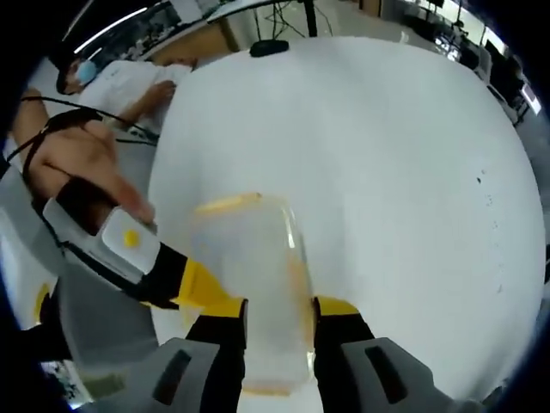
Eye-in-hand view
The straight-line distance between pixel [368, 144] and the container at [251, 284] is 23 centimetres.
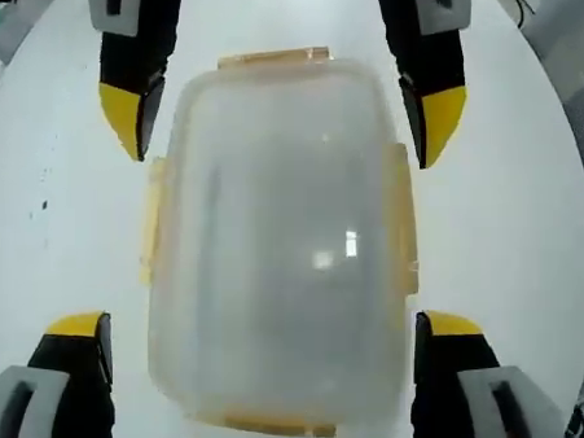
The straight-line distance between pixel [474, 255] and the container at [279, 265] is 14 centimetres.
